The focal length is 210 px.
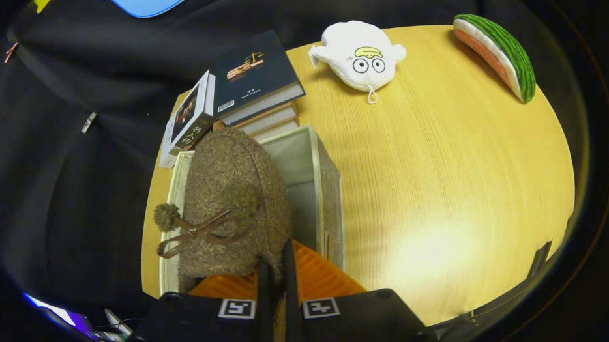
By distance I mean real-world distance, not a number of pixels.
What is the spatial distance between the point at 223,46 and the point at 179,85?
26.3 cm

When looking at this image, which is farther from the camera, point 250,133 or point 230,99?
point 250,133

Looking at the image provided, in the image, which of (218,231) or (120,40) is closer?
(218,231)

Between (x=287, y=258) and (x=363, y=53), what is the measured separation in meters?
0.388

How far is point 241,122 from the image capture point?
360mm

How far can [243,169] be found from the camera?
0.445 feet

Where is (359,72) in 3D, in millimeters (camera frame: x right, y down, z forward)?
(107, -203, 345)

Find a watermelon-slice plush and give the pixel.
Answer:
(498, 55)

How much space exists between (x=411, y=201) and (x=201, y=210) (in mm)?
299

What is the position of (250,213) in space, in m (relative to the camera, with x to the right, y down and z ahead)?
(-0.031, 0.029, 0.120)

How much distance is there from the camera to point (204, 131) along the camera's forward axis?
1.370ft

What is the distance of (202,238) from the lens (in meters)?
0.107

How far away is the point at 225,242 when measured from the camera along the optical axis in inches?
4.21

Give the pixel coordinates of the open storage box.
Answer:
(322, 176)

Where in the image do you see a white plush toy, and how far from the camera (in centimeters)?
(358, 55), 33.1 centimeters

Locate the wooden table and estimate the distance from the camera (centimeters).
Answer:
(443, 176), 29.8 centimeters

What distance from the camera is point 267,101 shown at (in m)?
0.332

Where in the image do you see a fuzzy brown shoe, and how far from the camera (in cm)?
(234, 202), 12.0 cm

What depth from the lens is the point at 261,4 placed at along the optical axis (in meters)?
0.437

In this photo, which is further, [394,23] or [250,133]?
[394,23]

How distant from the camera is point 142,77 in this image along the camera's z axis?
563mm

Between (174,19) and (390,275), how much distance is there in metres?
0.900
